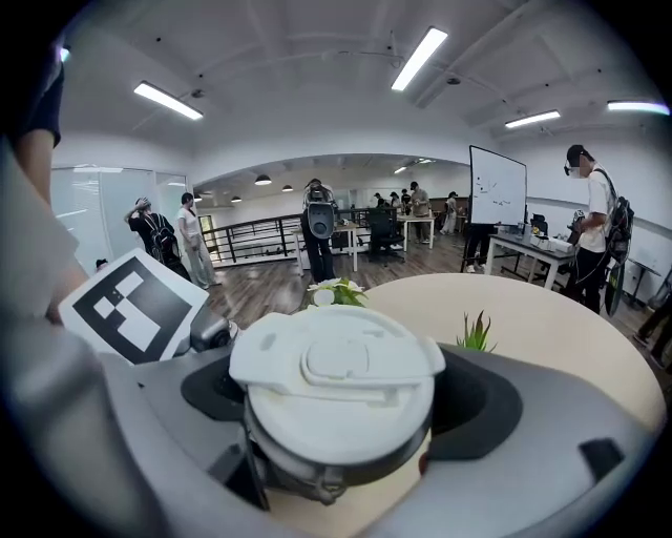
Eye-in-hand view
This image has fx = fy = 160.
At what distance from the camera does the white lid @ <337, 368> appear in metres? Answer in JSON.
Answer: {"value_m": 0.06}
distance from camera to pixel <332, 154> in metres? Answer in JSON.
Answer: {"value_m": 2.60}
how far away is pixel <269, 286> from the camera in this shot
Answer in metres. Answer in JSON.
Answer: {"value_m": 2.19}
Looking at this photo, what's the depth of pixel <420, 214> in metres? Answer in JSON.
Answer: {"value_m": 3.25}
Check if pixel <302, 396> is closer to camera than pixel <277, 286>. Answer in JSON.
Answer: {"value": true}
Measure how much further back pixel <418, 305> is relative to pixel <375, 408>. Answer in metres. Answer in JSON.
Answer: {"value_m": 0.37}
